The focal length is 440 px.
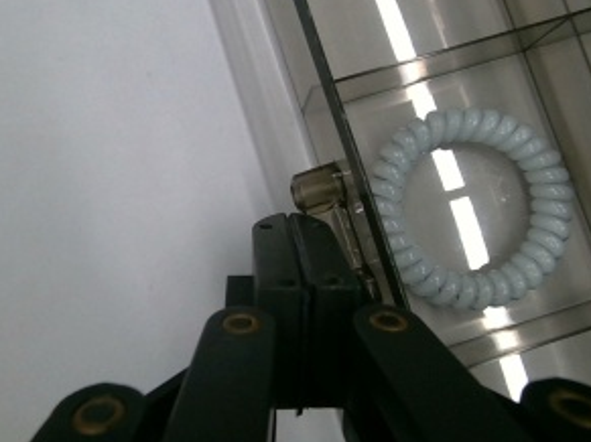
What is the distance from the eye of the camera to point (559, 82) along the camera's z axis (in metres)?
0.134

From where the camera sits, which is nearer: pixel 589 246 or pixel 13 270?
pixel 13 270

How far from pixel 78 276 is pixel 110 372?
0.026 meters

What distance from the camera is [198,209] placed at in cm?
11.6

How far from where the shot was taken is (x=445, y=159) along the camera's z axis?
12.7 centimetres

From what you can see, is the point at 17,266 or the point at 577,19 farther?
the point at 577,19

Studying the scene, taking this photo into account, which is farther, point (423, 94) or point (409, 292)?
point (423, 94)

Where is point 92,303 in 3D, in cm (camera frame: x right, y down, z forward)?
(-5.3, 2.1, 11.0)

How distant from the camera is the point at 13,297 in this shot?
107 millimetres

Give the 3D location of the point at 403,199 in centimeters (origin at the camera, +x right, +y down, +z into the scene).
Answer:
(2.9, -0.6, 12.3)

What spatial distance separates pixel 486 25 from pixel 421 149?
0.145ft

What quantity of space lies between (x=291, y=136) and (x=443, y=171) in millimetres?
43

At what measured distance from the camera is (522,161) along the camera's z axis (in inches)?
4.96

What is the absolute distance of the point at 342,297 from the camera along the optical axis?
71 millimetres

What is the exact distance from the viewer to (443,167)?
0.126 metres

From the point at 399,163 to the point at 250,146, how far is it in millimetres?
40

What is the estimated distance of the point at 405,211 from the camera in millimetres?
123

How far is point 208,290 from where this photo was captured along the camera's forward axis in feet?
0.374

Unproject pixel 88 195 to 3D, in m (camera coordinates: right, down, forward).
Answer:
(-0.055, -0.007, 0.112)

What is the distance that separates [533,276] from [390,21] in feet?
0.262

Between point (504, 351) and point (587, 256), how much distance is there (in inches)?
1.43
